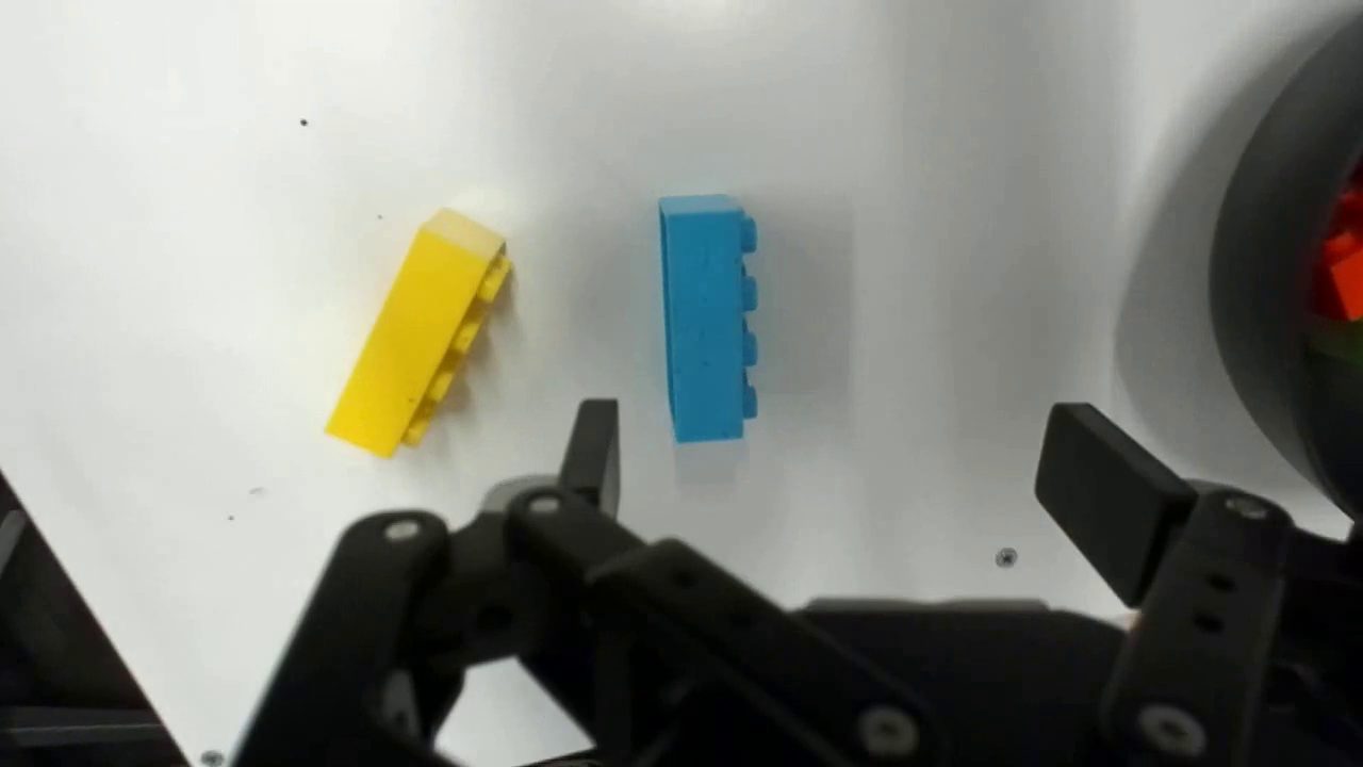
Taking the yellow block @ [414, 331] as reference, does the blue block @ [704, 320] lie to the right or left of it in the picture? right
Is a finger opening of 4 cm too small for the yellow block @ [414, 331]? nope
